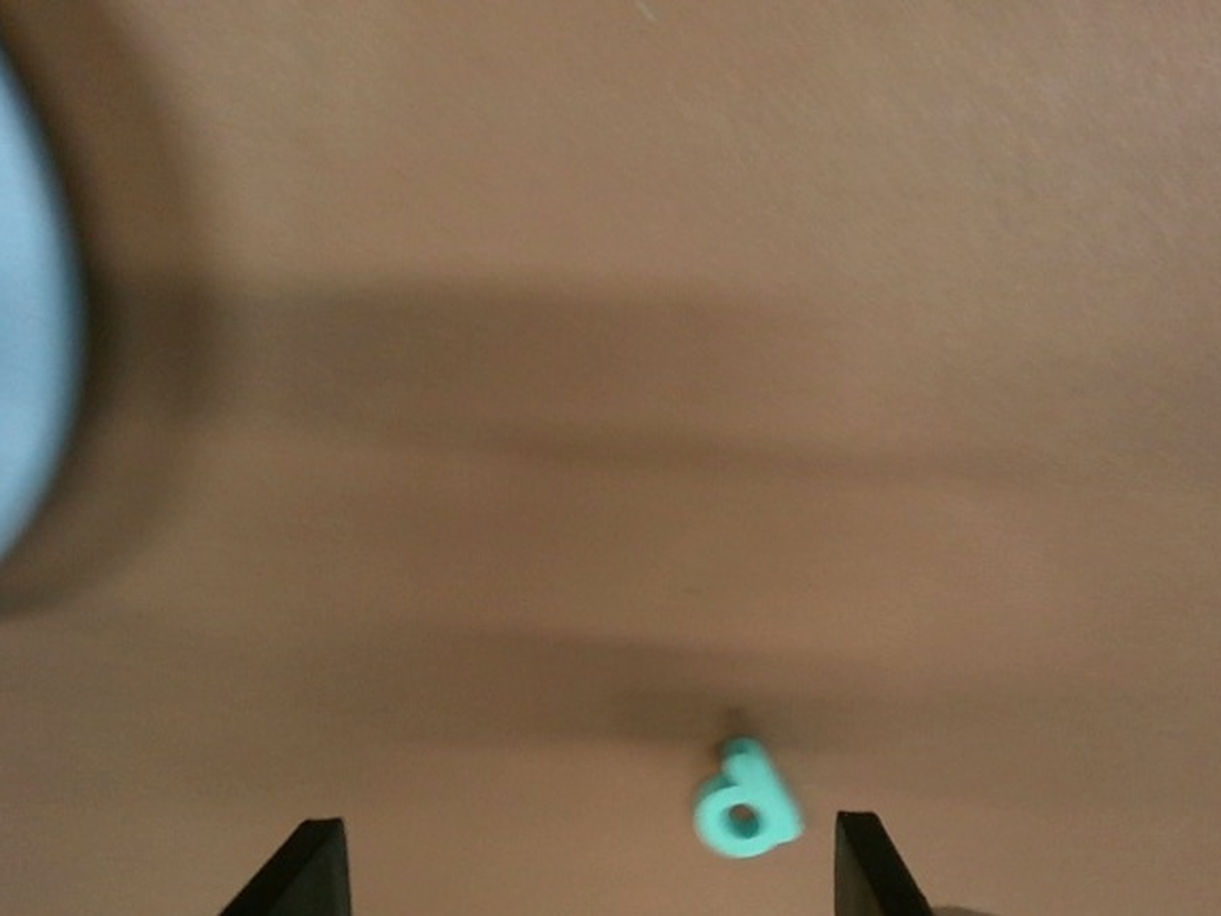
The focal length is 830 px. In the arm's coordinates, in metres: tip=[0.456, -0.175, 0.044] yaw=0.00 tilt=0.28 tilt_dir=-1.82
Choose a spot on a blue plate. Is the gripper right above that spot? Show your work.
Blue plate: at (20, 270)
Spot straight below the gripper: (622, 683)
Error right in the picture ≈ -0.130 m
Error up in the picture ≈ 0.106 m
Picture right, in the arm's axes = (cos(yaw), sin(yaw)) = (cos(0.00), sin(0.00)) = (1.000, 0.000)
Picture up, in the arm's axes = (-sin(yaw), cos(yaw)) = (0.000, 1.000)
Move = error right · picture right + error up · picture up = -0.130 · (1.000, 0.000) + 0.106 · (0.000, 1.000) = (-0.130, 0.106) m
Goal = tip + move = (0.456, -0.175) + (-0.130, 0.106) = (0.326, -0.069) m
Length of the move = √((-0.130)² + 0.106²) = 0.168 m
Lined up (within 0.02 m)? 0.168 ≥ 0.02, so no
